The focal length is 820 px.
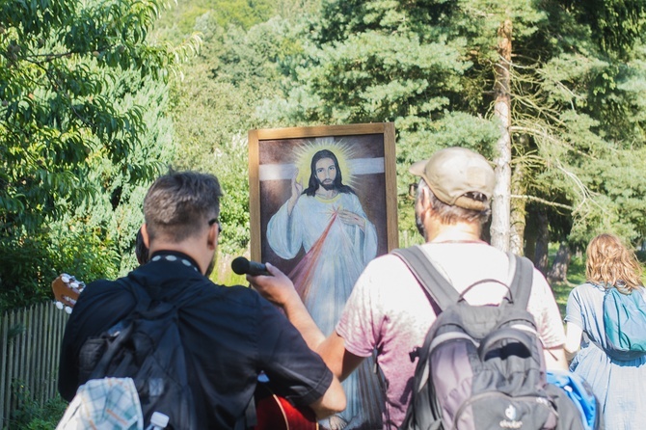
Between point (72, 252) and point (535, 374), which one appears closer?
point (535, 374)

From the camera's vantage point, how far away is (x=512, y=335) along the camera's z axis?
2057 mm

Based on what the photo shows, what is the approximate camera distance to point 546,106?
57.3 ft

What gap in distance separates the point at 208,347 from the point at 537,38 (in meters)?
16.9

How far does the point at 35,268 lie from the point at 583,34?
12.5 m

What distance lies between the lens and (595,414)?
260cm

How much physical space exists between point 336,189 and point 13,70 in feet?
9.65

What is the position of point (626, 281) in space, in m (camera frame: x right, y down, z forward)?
(1.87, 0.41, 5.04)

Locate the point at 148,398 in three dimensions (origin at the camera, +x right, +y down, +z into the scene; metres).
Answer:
(-0.44, 0.46, 2.04)

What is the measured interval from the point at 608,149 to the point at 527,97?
2.11m

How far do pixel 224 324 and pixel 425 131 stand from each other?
1351cm

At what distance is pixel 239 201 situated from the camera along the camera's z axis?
939 inches

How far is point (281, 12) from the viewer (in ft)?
247

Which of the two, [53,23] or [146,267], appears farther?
[53,23]

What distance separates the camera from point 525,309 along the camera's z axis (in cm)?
227

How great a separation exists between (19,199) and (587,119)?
13228 millimetres

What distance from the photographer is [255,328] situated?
7.06 feet

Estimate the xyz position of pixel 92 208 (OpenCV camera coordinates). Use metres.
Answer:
(-3.64, -0.10, 12.91)

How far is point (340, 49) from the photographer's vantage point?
1569cm

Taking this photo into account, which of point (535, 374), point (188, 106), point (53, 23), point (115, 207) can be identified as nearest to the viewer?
point (535, 374)

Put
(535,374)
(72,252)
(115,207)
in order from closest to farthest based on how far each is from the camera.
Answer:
(535,374) < (72,252) < (115,207)

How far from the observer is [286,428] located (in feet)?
7.98
